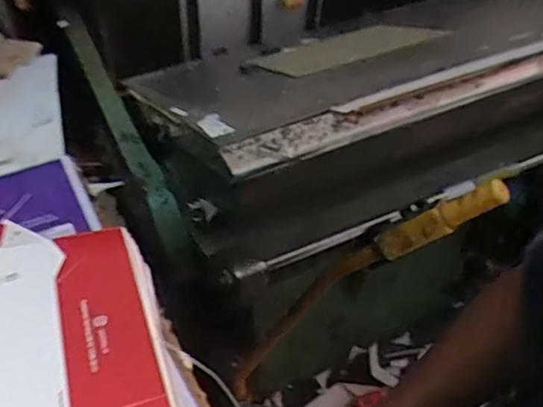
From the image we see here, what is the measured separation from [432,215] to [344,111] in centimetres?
18.4

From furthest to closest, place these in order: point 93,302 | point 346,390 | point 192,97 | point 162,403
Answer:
point 346,390
point 192,97
point 93,302
point 162,403

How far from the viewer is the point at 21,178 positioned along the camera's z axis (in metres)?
0.791

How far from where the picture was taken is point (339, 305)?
4.328ft

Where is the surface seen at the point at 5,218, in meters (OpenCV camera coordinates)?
(-0.328, 0.018, 0.705)

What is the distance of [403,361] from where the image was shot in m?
1.361

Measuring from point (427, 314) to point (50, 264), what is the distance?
3.793ft

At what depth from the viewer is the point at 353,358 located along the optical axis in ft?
4.427

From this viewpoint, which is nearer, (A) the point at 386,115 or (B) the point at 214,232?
(A) the point at 386,115

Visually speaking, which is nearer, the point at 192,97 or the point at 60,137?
the point at 60,137

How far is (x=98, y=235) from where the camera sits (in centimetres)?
55.6

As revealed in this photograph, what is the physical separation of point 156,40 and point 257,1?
0.878 feet

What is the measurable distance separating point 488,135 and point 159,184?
55.4cm

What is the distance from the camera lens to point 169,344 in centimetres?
54.3

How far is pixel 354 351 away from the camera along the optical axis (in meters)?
1.364

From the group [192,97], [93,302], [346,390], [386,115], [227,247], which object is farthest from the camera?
[346,390]

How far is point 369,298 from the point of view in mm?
1392

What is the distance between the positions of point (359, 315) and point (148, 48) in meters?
0.769

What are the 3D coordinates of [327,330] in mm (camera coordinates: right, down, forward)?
(129, 296, 1330)

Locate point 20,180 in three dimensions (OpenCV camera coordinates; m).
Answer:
(-0.347, -0.033, 0.791)

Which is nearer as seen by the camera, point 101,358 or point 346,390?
point 101,358

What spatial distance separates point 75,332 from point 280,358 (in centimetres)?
90.9

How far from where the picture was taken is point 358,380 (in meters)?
1.323
